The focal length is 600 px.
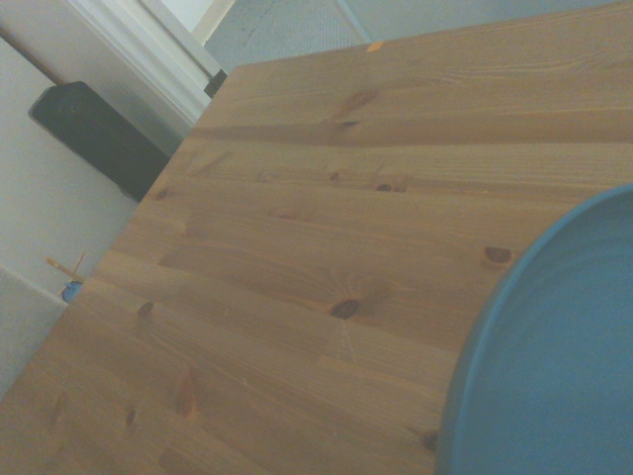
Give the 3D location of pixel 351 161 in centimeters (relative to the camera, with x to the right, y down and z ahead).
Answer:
(4.1, -9.1, 65.0)

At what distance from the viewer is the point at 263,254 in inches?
25.57

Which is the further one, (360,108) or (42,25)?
(42,25)

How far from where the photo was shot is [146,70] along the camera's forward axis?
201.1 cm

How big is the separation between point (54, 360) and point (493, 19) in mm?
864

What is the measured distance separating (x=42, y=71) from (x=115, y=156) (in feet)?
1.57

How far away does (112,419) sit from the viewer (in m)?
0.64

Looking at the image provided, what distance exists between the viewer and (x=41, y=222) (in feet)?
7.69

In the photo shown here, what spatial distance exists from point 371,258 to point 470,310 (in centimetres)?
12.0

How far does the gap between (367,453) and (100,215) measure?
229.6 centimetres

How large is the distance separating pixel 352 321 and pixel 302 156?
268mm

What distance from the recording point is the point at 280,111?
813 mm

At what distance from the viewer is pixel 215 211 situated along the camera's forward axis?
0.76m

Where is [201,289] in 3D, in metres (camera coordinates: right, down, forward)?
(-0.128, 0.051, 0.681)

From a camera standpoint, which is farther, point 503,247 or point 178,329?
point 178,329

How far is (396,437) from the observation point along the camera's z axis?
1.403 ft

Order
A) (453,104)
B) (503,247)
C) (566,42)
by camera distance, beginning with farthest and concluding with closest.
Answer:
(453,104)
(566,42)
(503,247)

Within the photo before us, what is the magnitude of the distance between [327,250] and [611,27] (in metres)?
0.32

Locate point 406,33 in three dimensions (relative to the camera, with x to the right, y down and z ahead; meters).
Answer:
(0.181, -0.412, 1.170)

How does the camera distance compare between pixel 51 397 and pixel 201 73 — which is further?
pixel 201 73

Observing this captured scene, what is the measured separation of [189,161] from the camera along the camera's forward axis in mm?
893

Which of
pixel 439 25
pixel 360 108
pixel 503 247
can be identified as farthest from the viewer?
pixel 439 25

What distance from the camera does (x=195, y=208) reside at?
79.9 centimetres
